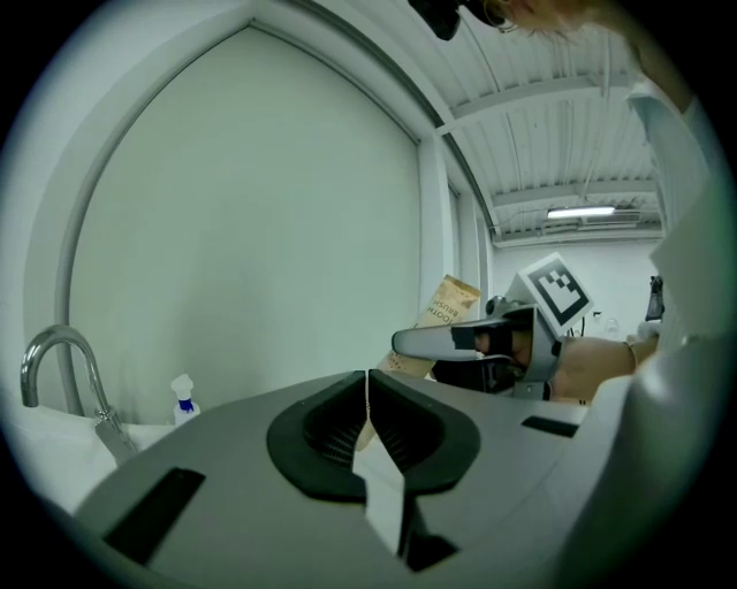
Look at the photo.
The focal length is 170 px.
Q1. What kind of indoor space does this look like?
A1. A white-walled room with a high metal ceiling

Q2. How far away from the viewer does the point at (395, 300) sit, in m? Round it. Just the number.
A2. 0.90

Q3. Which is nearer to us in this shot, the point at (336, 235) or the point at (515, 255)?
A3. point at (336, 235)

Q4. Estimate the distance between the camera and the point at (516, 336). Use m. Round it. Just the number.
A4. 0.12

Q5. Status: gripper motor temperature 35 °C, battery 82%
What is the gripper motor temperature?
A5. The gripper motor temperature is 35 °C.

Q6. Let me know the depth of the packet at (443, 308). Use m. Round it. Just the number.
A6. 0.18

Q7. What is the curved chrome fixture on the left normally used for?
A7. It is a faucet, used for running water into a sink.

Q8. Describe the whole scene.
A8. A wide fisheye view shows a gripper's dark jaws in the foreground, with a sink, a curved chrome faucet and a small white and blue bottle to the left. On the right, a hand works another gripper device with a black and white square marker on it, and it holds a tan packet with printing on it. Behind them are a large pale panel, white walls and a ridged ceiling with a lit lamp.

